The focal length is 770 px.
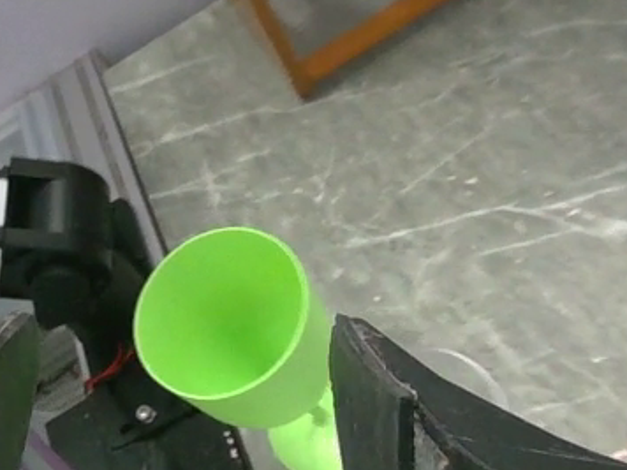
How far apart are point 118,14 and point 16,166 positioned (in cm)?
31.3

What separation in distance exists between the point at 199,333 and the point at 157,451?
0.15 m

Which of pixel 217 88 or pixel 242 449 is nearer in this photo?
pixel 242 449

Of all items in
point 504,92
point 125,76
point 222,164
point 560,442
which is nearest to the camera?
point 560,442

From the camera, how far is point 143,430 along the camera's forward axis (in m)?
0.49

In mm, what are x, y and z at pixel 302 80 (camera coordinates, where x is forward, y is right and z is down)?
(587, -11, -118)

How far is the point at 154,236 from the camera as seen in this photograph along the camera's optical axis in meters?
0.58

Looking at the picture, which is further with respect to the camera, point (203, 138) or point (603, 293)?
point (203, 138)

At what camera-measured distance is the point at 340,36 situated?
59.9cm

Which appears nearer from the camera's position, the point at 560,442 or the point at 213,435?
the point at 560,442

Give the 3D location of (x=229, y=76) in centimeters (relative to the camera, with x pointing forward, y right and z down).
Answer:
(64.7, -7.3, -13.5)

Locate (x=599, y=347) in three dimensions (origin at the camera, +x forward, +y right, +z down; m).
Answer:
(0.447, 0.156, 0.063)

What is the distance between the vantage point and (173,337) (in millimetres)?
363

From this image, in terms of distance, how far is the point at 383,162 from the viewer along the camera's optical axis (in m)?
0.55

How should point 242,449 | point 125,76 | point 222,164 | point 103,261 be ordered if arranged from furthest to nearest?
point 125,76
point 222,164
point 242,449
point 103,261

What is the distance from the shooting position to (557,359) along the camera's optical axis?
45.0cm

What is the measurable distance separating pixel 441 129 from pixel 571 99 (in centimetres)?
8.5

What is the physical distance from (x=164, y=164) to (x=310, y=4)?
185 mm

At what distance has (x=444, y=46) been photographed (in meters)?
0.59

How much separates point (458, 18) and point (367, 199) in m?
0.17

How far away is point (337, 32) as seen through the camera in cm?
62.8

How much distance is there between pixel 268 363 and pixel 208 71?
1.105ft

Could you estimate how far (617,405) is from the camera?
429mm
